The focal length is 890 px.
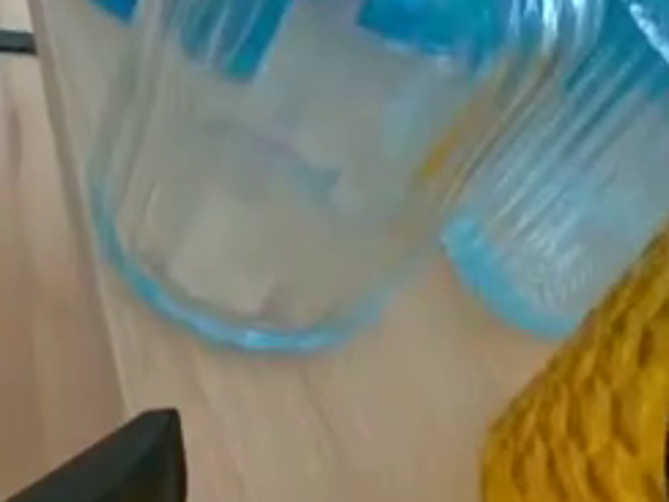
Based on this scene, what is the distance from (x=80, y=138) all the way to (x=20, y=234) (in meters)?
0.170

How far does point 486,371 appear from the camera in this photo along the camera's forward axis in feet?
0.570

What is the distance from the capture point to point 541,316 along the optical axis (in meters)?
0.185

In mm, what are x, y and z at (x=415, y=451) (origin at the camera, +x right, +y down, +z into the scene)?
(14, 35, 155)

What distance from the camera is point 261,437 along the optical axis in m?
0.144

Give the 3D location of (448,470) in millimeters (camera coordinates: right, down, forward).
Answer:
(20, 39, 155)

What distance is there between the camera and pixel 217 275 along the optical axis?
0.150 meters

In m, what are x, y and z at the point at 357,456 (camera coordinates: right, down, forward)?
(0.004, 0.035, 0.150)

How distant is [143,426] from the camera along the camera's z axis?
9.7 centimetres

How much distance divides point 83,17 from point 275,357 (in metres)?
0.086

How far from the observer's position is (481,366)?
6.85 inches

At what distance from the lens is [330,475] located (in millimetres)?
145

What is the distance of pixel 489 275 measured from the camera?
7.26 inches

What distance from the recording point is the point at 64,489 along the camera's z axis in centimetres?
8.0
